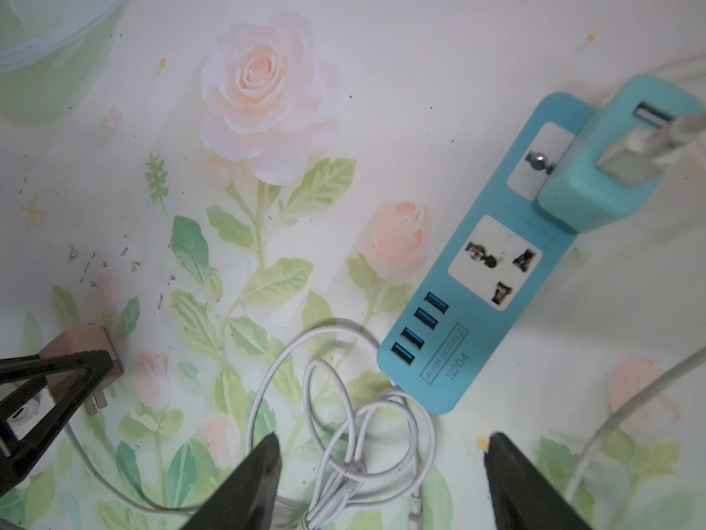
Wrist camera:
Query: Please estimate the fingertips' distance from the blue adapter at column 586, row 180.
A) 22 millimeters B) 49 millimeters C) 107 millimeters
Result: C
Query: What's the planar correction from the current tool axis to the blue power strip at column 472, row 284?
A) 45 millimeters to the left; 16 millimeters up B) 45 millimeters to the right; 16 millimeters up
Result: B
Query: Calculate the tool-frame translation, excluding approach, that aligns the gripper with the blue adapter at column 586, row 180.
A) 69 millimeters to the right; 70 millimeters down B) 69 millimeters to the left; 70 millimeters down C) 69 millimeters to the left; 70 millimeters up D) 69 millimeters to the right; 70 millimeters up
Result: D
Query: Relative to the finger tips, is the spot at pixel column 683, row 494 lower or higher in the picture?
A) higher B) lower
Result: B
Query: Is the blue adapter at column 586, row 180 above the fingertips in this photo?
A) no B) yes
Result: B
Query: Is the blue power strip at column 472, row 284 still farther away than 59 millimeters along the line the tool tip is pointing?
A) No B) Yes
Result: B
